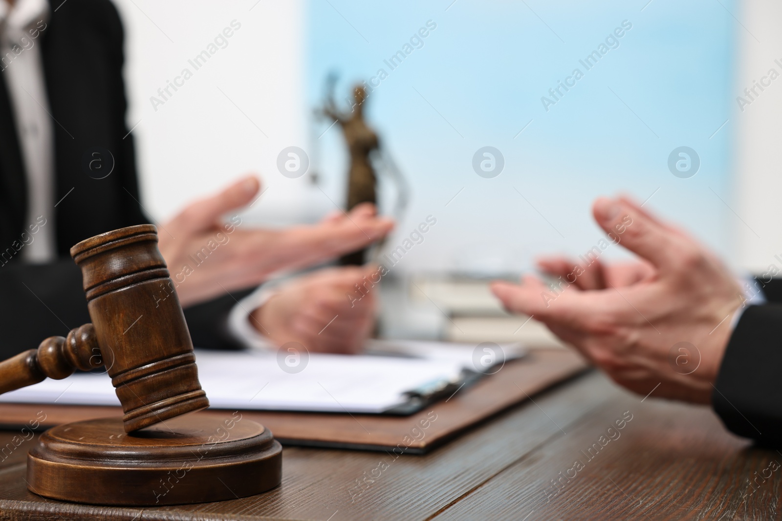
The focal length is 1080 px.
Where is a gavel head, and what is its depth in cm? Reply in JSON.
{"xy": [139, 325], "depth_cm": 47.9}
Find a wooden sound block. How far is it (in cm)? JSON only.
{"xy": [154, 462], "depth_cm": 46.8}
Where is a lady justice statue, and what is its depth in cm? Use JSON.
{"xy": [363, 161], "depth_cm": 122.9}
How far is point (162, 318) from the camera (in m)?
0.484
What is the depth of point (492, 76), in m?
1.525
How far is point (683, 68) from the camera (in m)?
1.435
